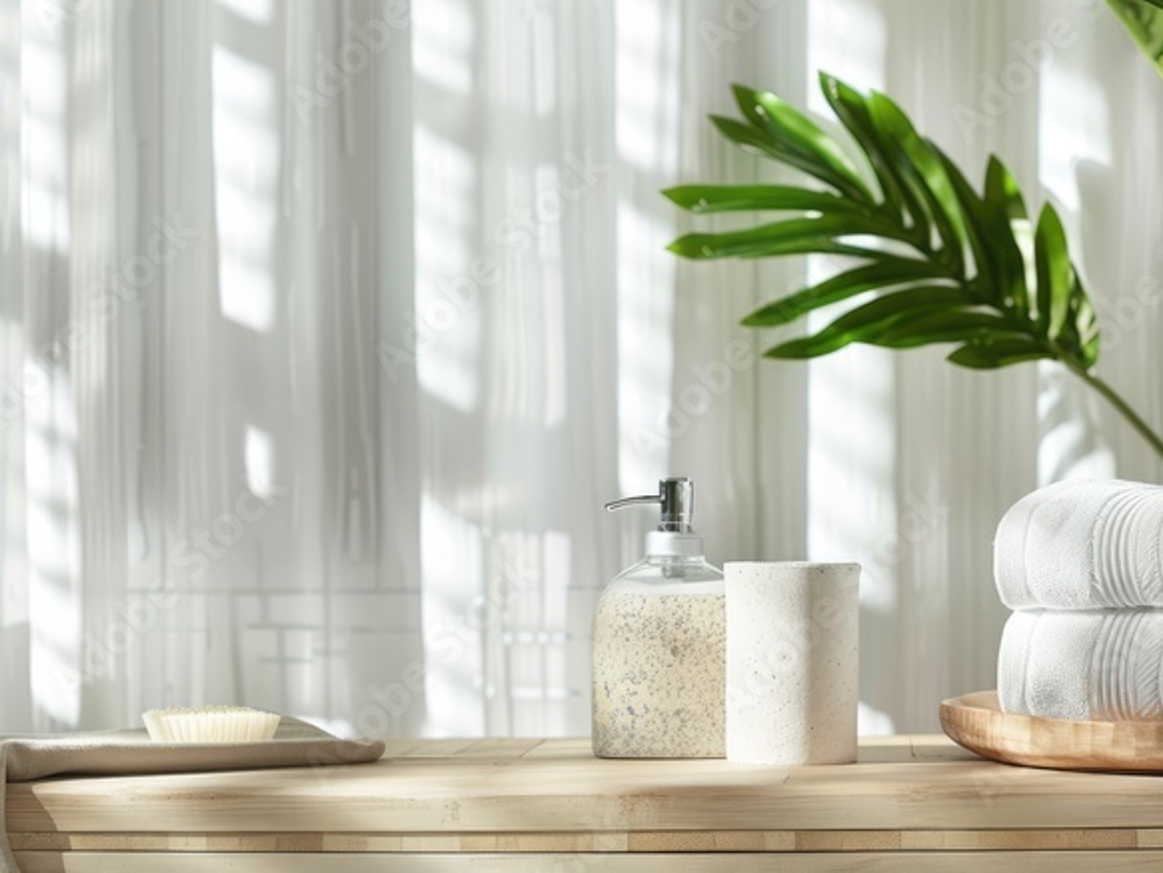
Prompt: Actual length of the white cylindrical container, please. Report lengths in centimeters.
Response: 13

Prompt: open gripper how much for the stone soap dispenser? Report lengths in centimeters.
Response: 8

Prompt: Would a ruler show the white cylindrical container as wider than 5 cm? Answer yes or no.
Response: Yes

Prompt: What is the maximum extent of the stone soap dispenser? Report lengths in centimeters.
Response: 18

